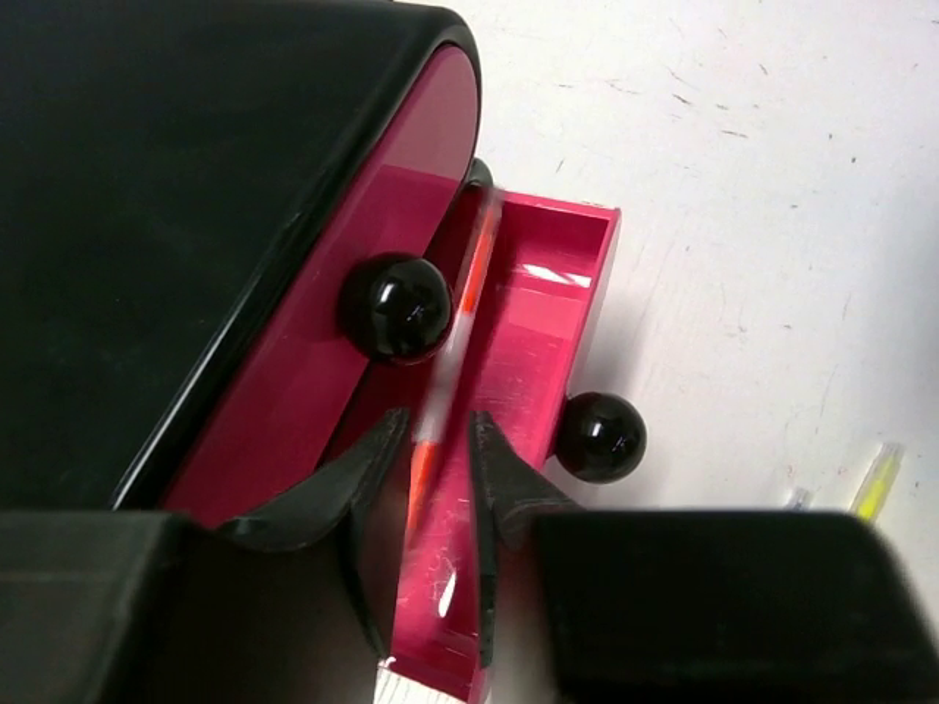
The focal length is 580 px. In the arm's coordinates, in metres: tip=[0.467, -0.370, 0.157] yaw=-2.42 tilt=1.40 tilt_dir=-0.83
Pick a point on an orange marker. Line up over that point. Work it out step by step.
Orange marker: at (445, 377)
Going straight down, the gripper lands at: (489, 537)
Error right in the image ≈ -0.005 m
Error up in the image ≈ 0.035 m
Image right, in the arm's axes = (cos(yaw), sin(yaw)) = (cos(-2.42), sin(-2.42)) = (-0.751, -0.661)
Image up, in the arm's axes = (-sin(yaw), cos(yaw)) = (0.661, -0.751)
Move = error right * image right + error up * image up = -0.005 * (-0.751, -0.661) + 0.035 * (0.661, -0.751) = (0.027, -0.023) m
Target = tip + move = (0.467, -0.370) + (0.027, -0.023) = (0.494, -0.393) m
Distance to move = sqrt(0.027^2 + (-0.023)^2) = 0.035 m
Lined up before the move (within 0.02 m)? 0.035 >= 0.02, so no
